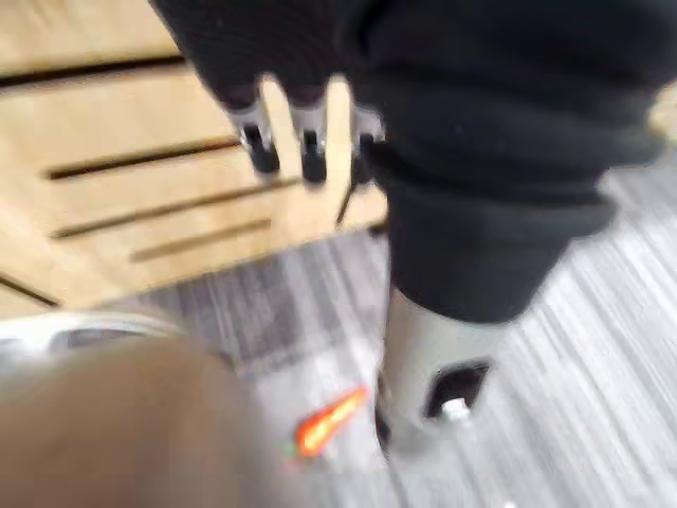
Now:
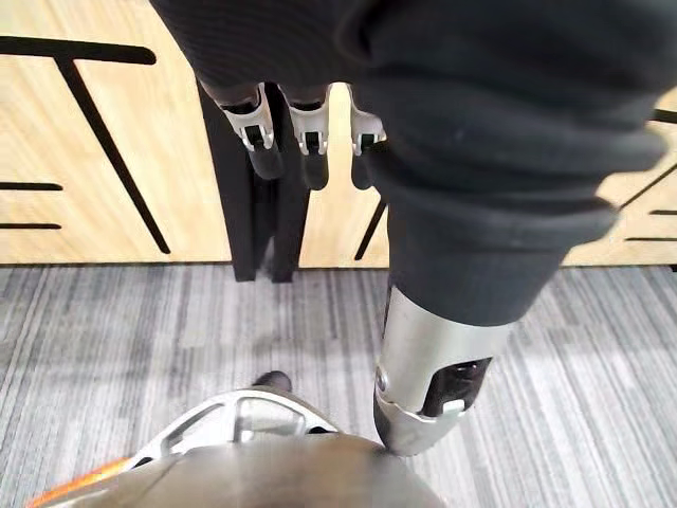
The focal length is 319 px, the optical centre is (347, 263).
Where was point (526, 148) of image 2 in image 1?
on the gripper
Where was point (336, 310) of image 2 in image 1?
hidden
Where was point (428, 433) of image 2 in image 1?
on the gripper
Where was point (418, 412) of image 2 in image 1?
on the gripper
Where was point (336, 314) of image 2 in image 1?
hidden
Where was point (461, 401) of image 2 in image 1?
on the gripper
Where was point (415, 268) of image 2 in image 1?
on the gripper
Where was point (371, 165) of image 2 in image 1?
on the gripper
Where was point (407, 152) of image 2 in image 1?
on the gripper
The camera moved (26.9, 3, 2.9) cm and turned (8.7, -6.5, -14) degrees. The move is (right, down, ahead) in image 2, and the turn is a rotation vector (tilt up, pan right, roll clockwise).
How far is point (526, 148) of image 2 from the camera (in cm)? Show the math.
Same point in image 1: it moves with the camera, so can't triangulate
Depth by eye ≈ 4.9 cm
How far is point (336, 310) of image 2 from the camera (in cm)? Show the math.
Same point in image 1: hidden, so can't triangulate
Depth by eye ≈ 71.3 cm
